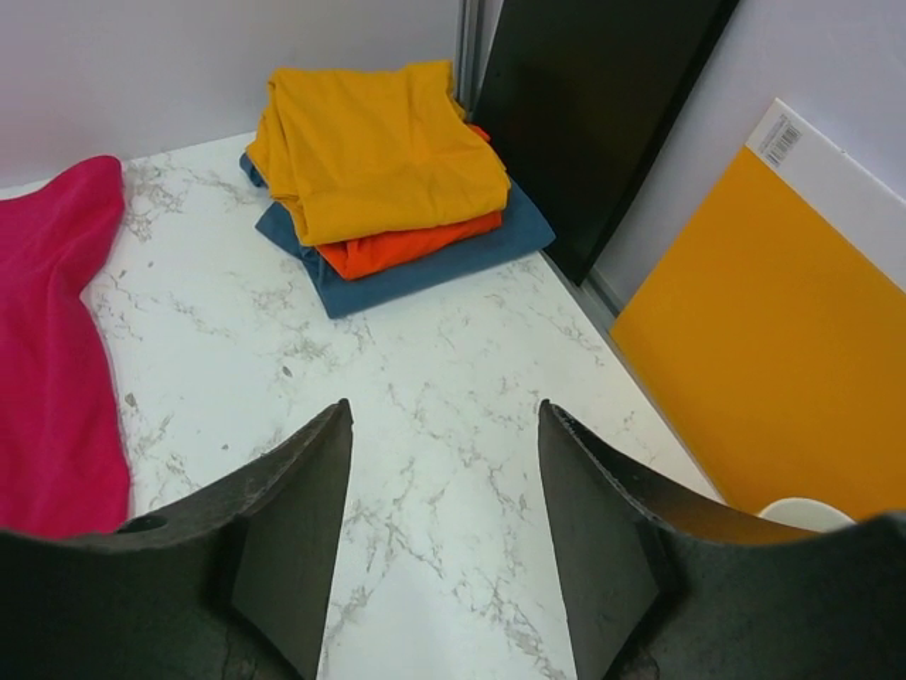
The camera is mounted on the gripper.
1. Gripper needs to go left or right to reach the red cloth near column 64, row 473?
I'm going with left.
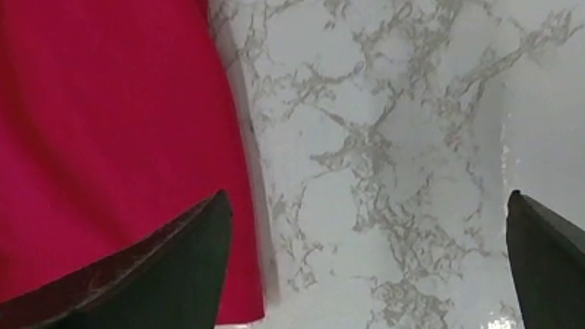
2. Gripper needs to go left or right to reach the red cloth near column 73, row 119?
I'm going with left.
